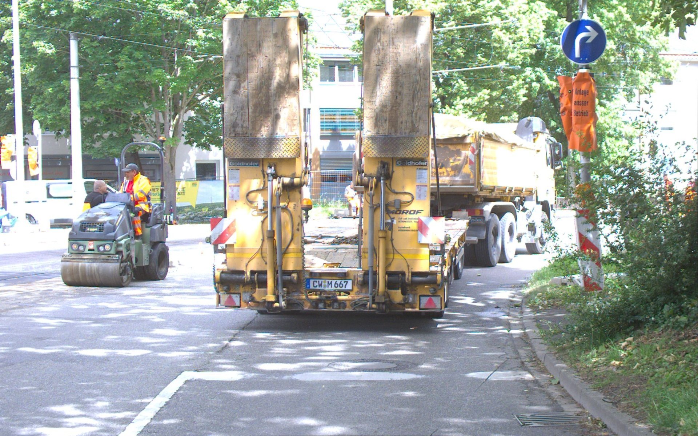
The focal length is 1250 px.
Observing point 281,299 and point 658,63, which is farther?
point 658,63

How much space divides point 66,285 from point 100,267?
807mm

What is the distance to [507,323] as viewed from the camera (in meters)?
15.0

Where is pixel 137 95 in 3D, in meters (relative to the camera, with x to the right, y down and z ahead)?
(-7.61, -4.28, 45.38)

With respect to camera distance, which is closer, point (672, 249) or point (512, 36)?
point (672, 249)

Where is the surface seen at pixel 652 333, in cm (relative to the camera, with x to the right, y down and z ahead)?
(256, 100, 1044)

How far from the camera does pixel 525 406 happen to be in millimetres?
9138

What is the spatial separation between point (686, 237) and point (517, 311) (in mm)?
6565

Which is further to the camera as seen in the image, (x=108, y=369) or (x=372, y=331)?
(x=372, y=331)

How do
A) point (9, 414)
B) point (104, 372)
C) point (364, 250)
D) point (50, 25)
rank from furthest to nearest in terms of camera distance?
point (50, 25) → point (364, 250) → point (104, 372) → point (9, 414)

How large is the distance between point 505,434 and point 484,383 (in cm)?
209

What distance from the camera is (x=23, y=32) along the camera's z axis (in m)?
45.3

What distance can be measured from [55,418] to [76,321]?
6.34 metres

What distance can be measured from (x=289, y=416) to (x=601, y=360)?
270 cm

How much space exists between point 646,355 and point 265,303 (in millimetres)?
4740

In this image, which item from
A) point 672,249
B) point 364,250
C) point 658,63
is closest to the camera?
point 672,249

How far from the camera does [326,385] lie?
10.1 meters

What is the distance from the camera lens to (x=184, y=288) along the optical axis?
19.8m

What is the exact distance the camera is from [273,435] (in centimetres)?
805

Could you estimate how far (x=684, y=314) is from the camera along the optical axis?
10.3m

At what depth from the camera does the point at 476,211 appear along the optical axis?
24.4 m

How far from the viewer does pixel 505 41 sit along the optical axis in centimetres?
5475

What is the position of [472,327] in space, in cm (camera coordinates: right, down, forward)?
(147, 132, 1452)
